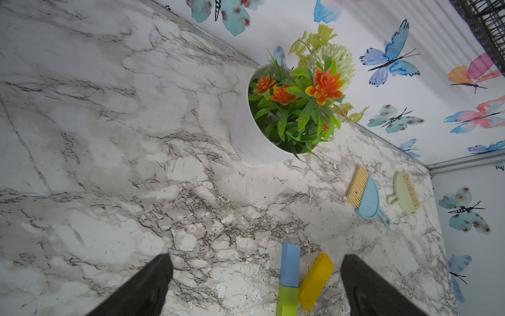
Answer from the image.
[request] Distance-wise, which is closer to the fingertips: the yellow block at (x=313, y=284) or the blue block at (x=290, y=261)?
[reply] blue block
